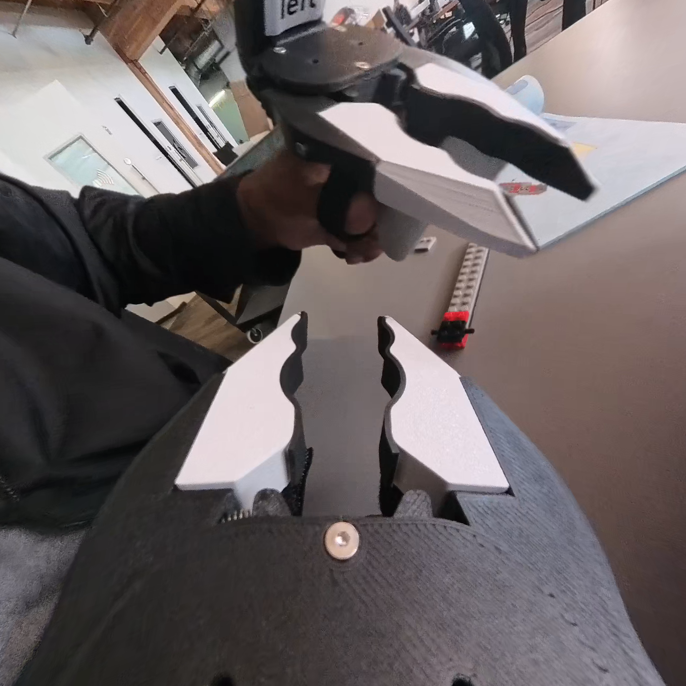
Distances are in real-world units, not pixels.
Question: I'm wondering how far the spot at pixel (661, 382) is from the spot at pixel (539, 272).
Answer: 9.5 cm.

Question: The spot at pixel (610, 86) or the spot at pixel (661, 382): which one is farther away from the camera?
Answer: The spot at pixel (610, 86).

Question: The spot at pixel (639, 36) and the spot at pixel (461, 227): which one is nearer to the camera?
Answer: The spot at pixel (461, 227).

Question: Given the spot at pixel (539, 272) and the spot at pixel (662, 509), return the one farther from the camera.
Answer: The spot at pixel (539, 272).

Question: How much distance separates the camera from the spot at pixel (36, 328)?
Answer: 20.3 cm.

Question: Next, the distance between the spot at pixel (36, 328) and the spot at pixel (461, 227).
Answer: 28.0 cm.

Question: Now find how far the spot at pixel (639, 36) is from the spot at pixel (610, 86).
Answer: 10.0 cm.

